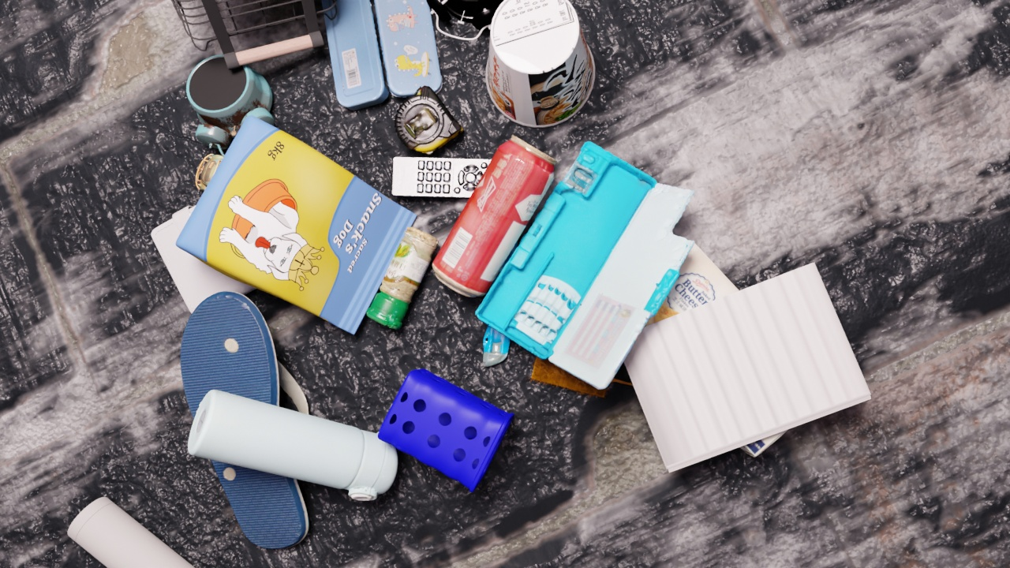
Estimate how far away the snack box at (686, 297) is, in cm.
75.5
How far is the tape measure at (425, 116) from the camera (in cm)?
80.4
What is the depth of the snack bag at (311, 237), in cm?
77.7
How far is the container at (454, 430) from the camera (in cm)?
76.4
